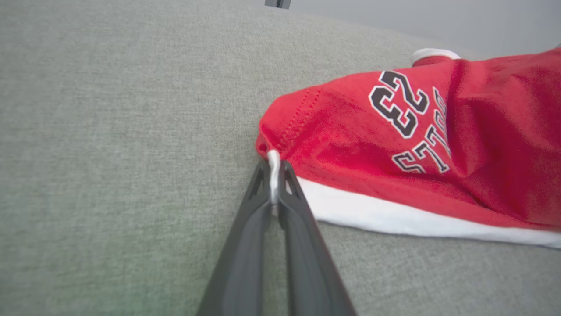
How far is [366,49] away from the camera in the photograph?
0.729 ft

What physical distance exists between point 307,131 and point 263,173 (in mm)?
32

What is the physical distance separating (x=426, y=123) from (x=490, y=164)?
4.7 centimetres

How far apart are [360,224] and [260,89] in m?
0.102

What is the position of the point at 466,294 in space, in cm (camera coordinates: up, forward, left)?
(-7.1, 10.2, -9.3)

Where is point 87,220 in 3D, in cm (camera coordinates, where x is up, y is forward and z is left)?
(-2.7, 8.2, 7.6)

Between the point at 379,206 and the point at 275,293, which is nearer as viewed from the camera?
the point at 275,293

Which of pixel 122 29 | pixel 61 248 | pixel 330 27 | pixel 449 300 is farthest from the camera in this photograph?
pixel 330 27

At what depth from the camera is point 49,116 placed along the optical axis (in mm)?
101

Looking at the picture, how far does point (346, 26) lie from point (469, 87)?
17.8 centimetres

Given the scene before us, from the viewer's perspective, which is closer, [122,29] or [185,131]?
[185,131]

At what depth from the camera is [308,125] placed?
0.350 ft

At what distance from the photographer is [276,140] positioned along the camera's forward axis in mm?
107

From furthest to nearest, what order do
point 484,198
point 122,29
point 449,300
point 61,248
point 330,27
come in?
point 330,27 > point 122,29 > point 484,198 > point 449,300 > point 61,248

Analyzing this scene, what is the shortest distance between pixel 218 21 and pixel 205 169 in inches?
6.09

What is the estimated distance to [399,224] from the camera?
0.359ft

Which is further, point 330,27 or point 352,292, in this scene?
point 330,27

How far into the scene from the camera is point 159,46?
15.0 cm

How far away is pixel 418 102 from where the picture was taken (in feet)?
0.388

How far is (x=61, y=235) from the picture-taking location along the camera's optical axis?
0.253 feet

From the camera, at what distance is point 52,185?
0.085 meters

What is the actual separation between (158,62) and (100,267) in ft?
0.395

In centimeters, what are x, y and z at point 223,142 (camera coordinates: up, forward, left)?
(0.5, 11.4, 3.0)
